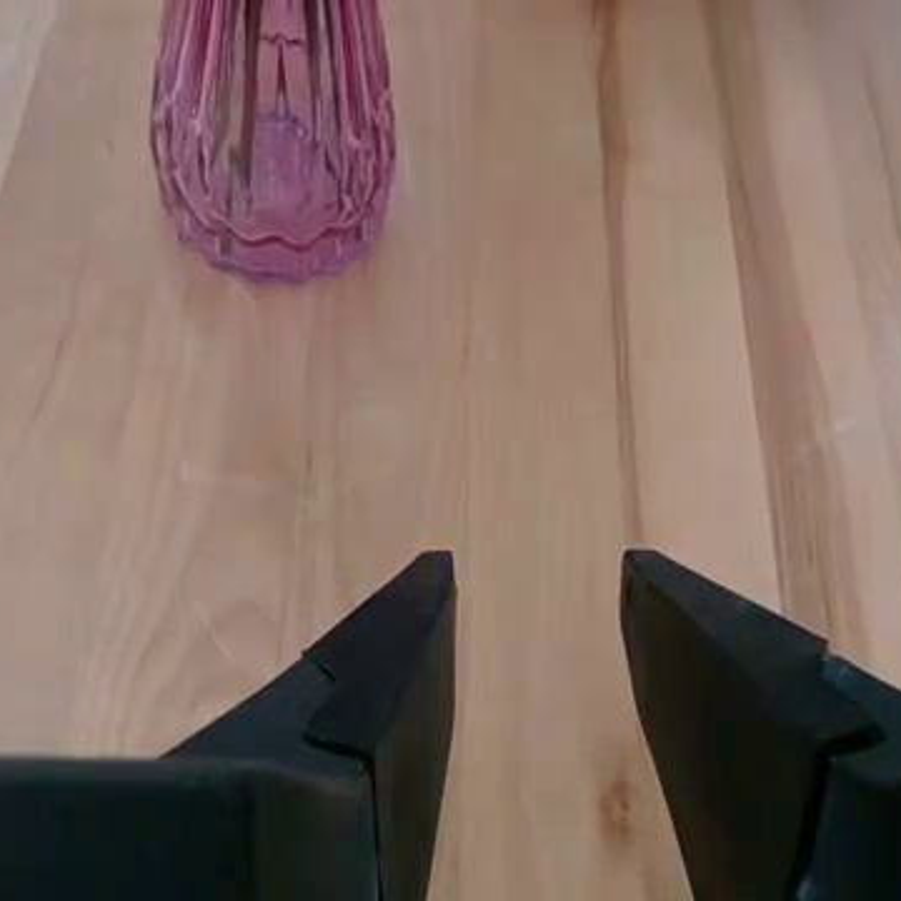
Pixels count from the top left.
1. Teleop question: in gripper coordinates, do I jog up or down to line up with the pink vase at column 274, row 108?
up
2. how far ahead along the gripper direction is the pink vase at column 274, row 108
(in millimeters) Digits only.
118
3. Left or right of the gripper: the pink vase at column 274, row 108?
left
